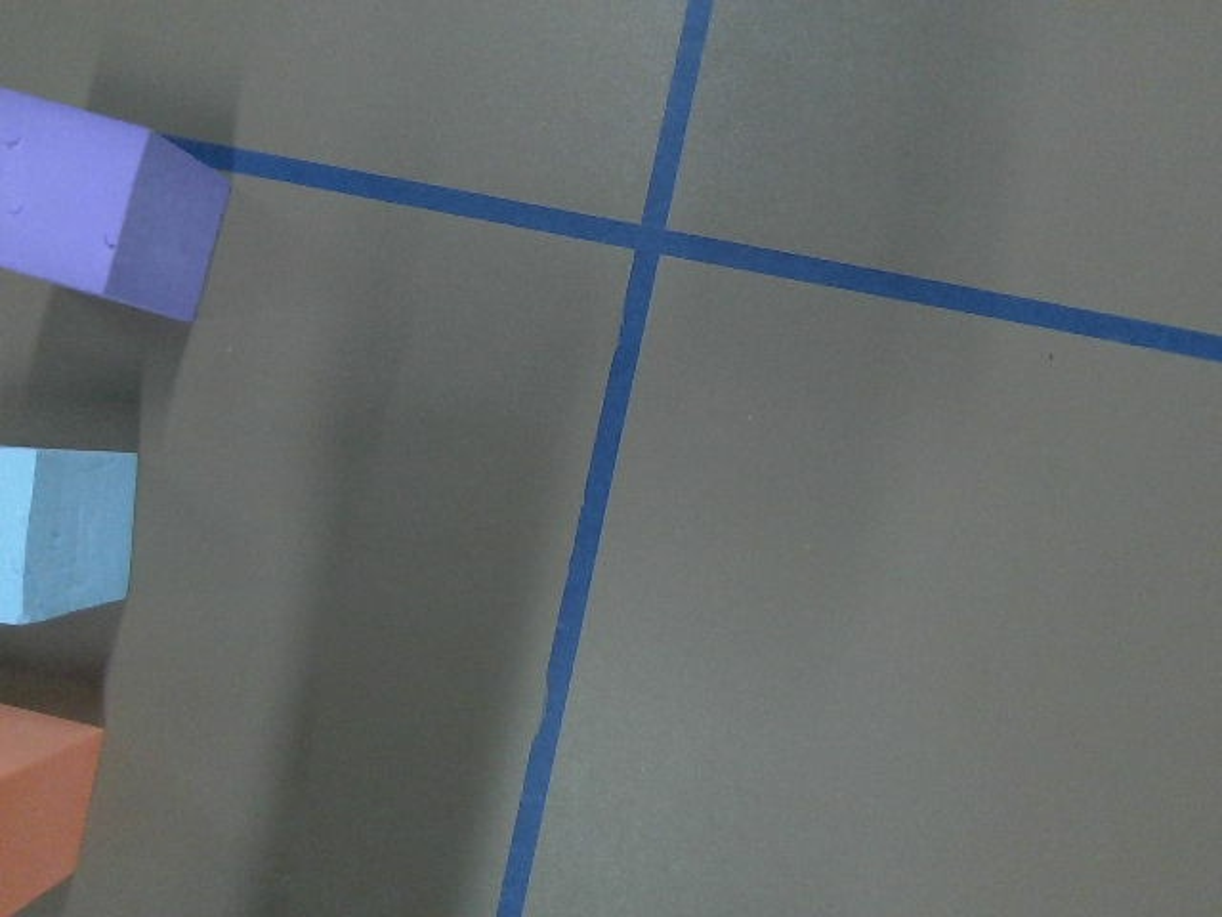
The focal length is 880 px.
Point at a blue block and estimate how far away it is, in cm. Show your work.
Position in the image: (58, 533)
Opposite edges: (68, 451), (68, 612)
Apparent span = 612 - 451 = 161 px
Physical span ~ 6.0 cm
Depth = focal length * physical span / apparent span = 880 * 6.0 / 161 = 32.8 cm
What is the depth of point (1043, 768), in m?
0.349
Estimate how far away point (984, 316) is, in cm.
35.3
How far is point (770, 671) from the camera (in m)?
0.354
